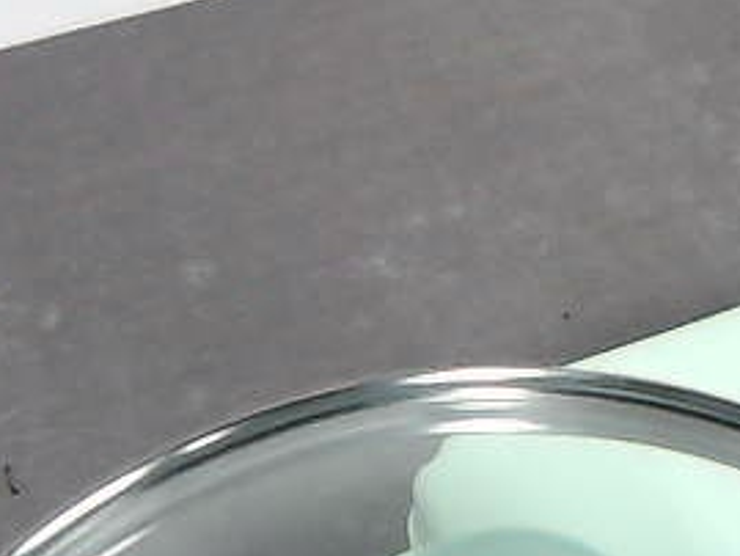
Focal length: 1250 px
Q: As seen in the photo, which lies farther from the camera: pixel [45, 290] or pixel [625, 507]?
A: pixel [45, 290]
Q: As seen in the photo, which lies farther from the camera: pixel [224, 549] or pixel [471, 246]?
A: pixel [471, 246]
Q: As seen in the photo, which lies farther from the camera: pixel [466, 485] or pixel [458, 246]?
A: pixel [458, 246]
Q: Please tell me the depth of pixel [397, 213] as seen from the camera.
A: 0.581 meters
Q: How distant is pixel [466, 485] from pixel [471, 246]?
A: 0.383 meters
